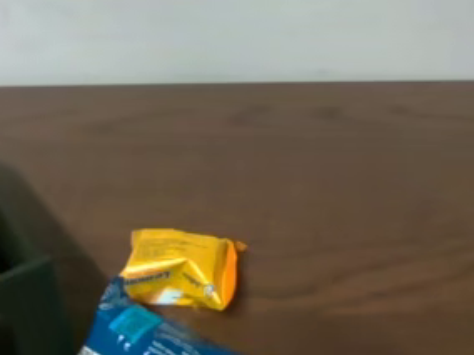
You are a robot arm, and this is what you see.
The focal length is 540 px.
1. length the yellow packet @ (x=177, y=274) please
Roughly 6.2 centimetres
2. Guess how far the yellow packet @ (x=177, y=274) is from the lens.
Roughly 30.8 centimetres
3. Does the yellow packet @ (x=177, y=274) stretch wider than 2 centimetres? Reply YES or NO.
YES
